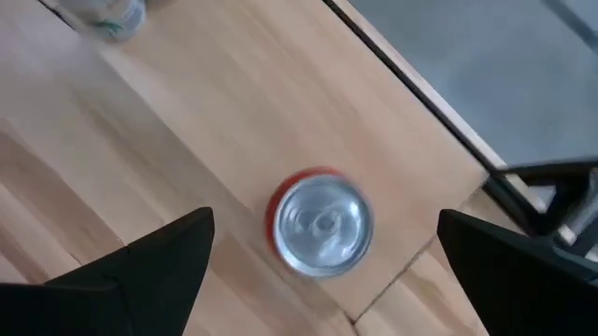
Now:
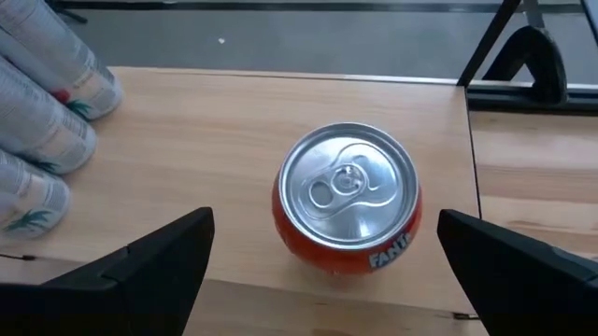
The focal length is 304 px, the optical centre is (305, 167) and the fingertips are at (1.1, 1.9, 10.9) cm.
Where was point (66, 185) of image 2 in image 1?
[145, 12]
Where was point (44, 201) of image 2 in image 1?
[124, 17]
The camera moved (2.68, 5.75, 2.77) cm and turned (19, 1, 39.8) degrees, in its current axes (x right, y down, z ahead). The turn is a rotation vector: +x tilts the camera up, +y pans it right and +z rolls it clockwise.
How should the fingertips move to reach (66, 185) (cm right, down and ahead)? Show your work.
Match in image 1: (145, 12)
Lens distortion: small
Corrected for the turn = (145, 12) rotated by (-19, -1, -39.8) degrees = (118, 246)
Disparity in y = 246 - 185 = 61 px
Pixels from centre = 246 - 167 = 79 px
Depth = (focal length * move down - pixels from centre * move ahead) / disparity = (304 * 5.75 - 79 * 2.77) / 61 = (1748 - 218.83) / 61 = 1529.17 / 61 = 25.1 cm
Right of the camera ≈ -19.9 cm
Down from the camera ≈ 1.5 cm
From the fingertips = (right, down, depth) - fingertips = (-19.9, 1.5, 25.1) - (1.1, 1.9, 10.9) = (-21.0, -0.4, 14.2) cm
Is that point where the fingertips would close? no
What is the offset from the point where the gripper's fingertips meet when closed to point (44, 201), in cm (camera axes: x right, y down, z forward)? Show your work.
Match in image 1: (124, 17)
Lens distortion: small
Corrected for the turn = (124, 17) rotated by (-19, -1, -39.8) degrees = (103, 264)
Disparity in y = 264 - 201 = 63 px
Pixels from centre = 264 - 167 = 97 px
Depth = (focal length * move down - pixels from centre * move ahead) / disparity = (304 * 5.75 - 97 * 2.77) / 63 = (1748 - 268.69) / 63 = 1479.31 / 63 = 23.5 cm
Right of the camera ≈ -20.4 cm
Down from the camera ≈ 2.6 cm
From the fingertips = (right, down, depth) - fingertips = (-20.4, 2.6, 23.5) - (1.1, 1.9, 10.9) = (-21.5, 0.7, 12.6) cm
Is that point where the fingertips would close? no
